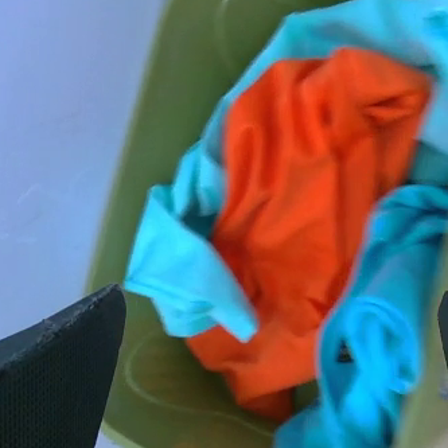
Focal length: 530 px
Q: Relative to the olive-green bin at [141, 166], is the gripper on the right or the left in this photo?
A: right
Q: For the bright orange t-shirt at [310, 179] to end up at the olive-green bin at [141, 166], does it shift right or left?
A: left
